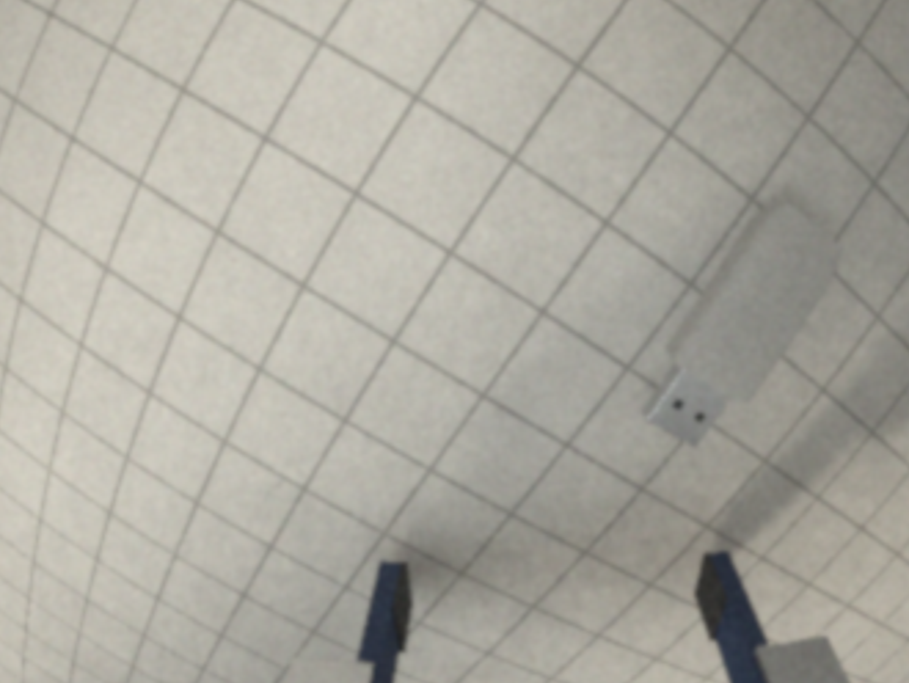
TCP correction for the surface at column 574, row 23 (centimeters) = 0.0 to the right, 10.7 up
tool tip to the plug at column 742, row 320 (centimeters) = 6.5
